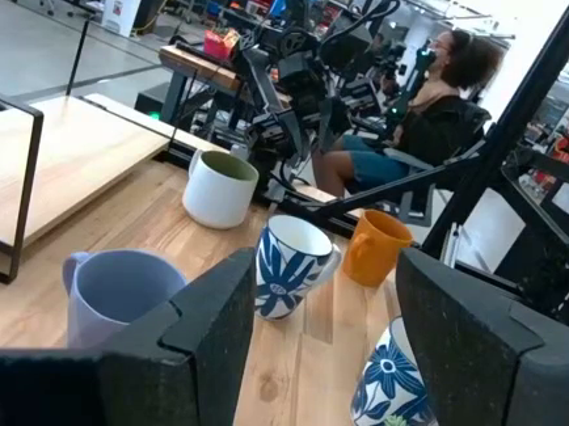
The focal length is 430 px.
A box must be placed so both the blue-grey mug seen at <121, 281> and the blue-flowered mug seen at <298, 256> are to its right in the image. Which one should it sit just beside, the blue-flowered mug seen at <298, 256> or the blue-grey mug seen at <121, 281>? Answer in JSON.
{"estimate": "the blue-grey mug"}

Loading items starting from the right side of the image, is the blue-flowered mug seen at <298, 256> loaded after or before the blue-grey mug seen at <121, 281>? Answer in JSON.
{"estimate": "before"}

